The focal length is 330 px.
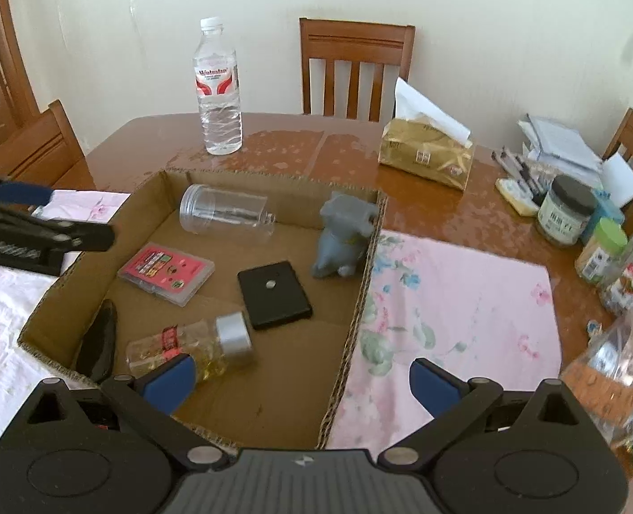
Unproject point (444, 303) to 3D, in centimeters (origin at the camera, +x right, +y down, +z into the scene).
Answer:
(12.3, 4.3, 30.2)

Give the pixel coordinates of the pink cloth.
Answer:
(463, 288)

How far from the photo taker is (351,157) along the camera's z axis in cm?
48.6

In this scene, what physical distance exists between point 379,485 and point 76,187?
624mm

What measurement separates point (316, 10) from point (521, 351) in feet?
3.858

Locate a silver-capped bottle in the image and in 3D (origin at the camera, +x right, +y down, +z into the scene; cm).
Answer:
[190,344], at (-8.5, 5.9, 20.9)

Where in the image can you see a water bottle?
(219,87)

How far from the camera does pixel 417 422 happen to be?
225 millimetres

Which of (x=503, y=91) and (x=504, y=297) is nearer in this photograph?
(x=504, y=297)

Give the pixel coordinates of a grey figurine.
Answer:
[342, 235]

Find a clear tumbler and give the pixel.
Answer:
(226, 210)

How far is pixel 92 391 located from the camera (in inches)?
2.90

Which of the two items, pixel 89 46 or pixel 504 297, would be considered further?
pixel 89 46

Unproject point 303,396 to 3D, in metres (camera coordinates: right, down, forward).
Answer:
(-0.009, 0.102, 0.228)

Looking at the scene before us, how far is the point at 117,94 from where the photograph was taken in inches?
50.41

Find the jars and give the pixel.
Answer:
[565, 210]

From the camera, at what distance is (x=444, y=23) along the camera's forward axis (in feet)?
2.827

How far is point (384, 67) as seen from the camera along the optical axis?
995 mm

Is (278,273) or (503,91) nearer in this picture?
(278,273)

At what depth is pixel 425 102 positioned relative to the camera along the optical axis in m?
0.377

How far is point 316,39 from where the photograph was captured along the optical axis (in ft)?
3.140

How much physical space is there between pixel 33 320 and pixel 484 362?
1.282ft

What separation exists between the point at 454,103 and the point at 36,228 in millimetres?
1276
